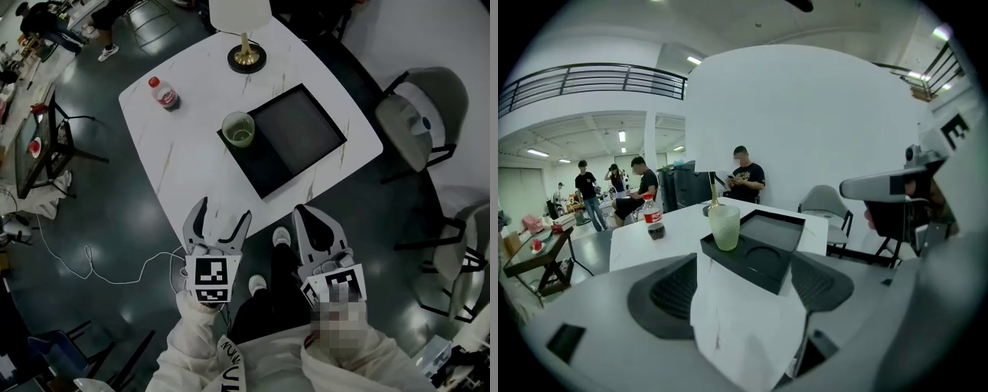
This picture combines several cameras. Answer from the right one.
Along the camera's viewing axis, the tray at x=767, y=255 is 26.8 cm out.
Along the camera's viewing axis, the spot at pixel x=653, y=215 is 31.1 cm out.
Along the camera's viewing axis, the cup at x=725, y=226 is 25.8 cm out.
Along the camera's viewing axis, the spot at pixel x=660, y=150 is 554.1 cm out.
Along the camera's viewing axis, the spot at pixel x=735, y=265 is 22.5 cm out.
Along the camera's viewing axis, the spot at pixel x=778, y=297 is 17.4 cm out.
